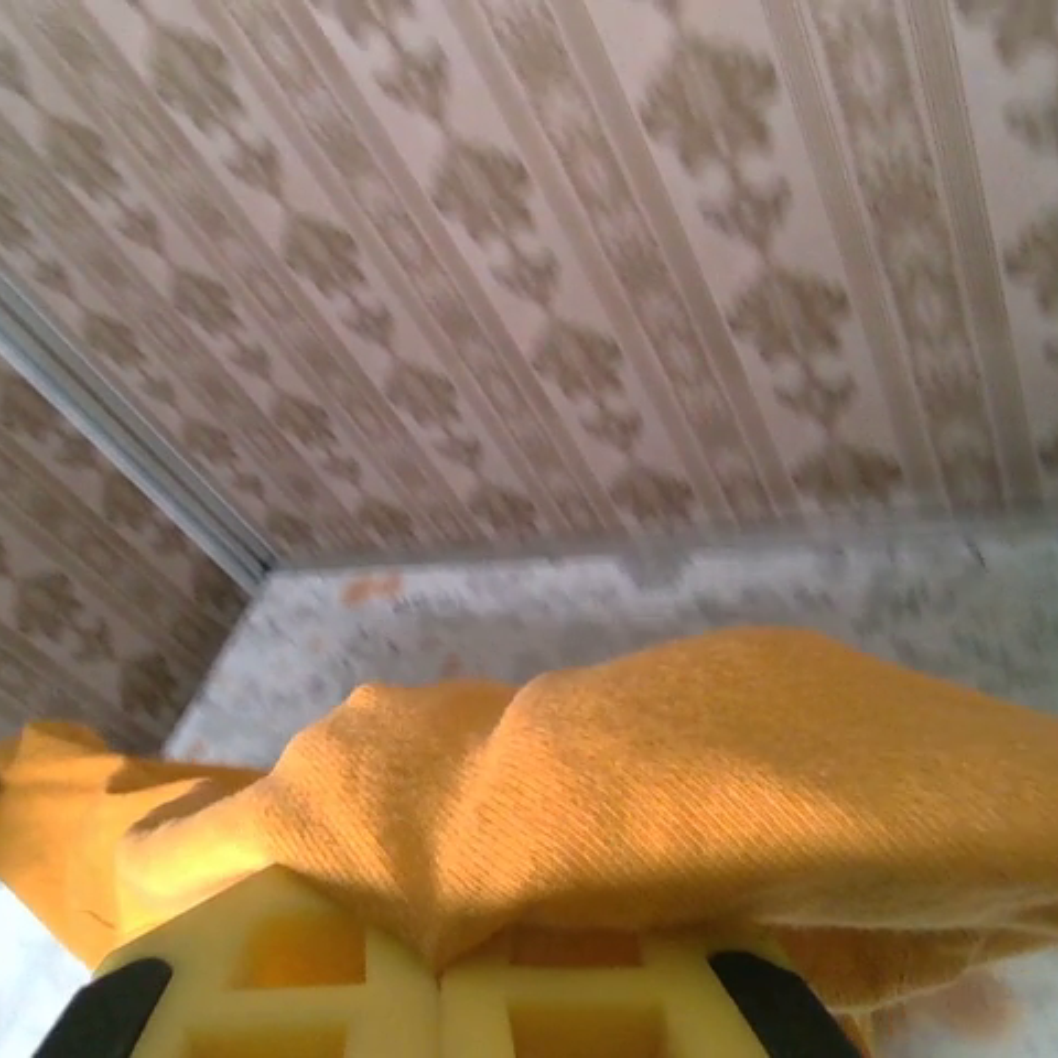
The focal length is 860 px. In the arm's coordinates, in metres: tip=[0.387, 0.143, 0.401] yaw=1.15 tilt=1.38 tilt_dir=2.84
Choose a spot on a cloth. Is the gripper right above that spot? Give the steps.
Cloth: at (708, 796)
Spot straight below the gripper: (438, 856)
Gap right in the image ≈ 0.033 m
Gap up in the image ≈ -0.012 m, after correcting for the viewing angle (in raw pixels, the point is above the landing spot)
Image right, in the arm's axes = (cos(yaw), sin(yaw)) = (cos(1.15), sin(1.15)) = (0.408, 0.913)
Image up, in the arm's axes = (-sin(yaw), cos(yaw)) = (-0.913, 0.408)
Move = gap right × image right + gap up × image up = 0.033 × (0.408, 0.913) + (-0.012) × (-0.913, 0.408) = (0.024, 0.025) m
Target = tip + move = (0.387, 0.143) + (0.024, 0.025) = (0.411, 0.168) m
Distance to move = √(0.024² + 0.025²) = 0.035 m
Lined up (within 0.02 m)? 0.035 ≥ 0.02, so no
